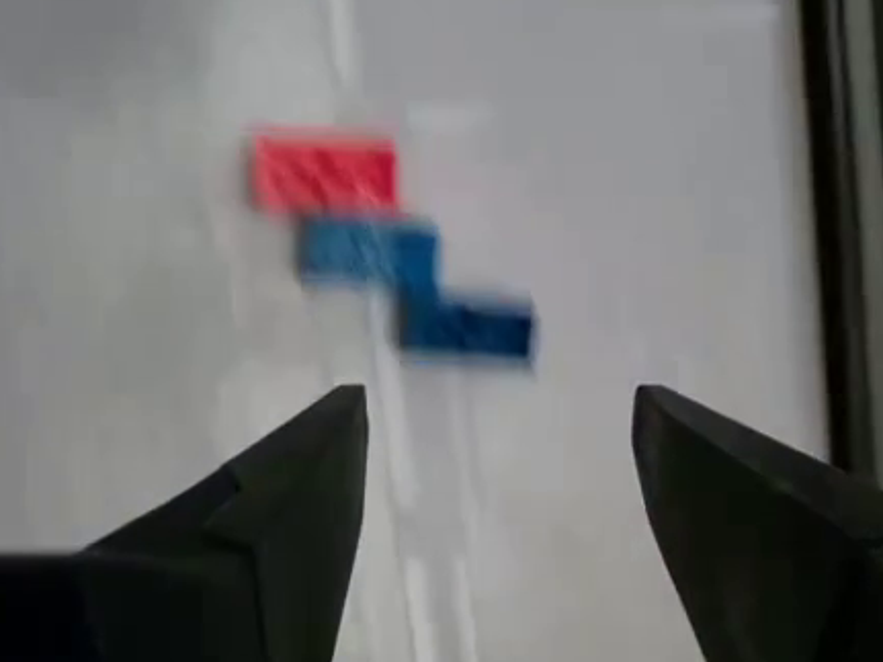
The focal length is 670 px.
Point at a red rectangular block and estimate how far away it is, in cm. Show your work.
Pixel: (324, 171)
Edges: (253, 171), (396, 171)
Size in the image = 396 − 253 = 143 px
Real size ≈ 6.4 cm
Depth = focal length × real size ÷ size in the image = 670 × 6.4 ÷ 143 = 30.0 cm
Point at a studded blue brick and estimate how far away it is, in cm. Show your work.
Pixel: (357, 251)
Edges: (302, 246), (437, 258)
Size in the image = √((437 − 302)² + (258 − 246)²) = 136 px
Real size ≈ 6.3 cm
Depth = focal length × real size ÷ size in the image = 670 × 6.3 ÷ 136 = 31.0 cm
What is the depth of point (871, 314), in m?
0.432
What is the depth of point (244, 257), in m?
0.309
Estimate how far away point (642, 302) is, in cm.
38.2
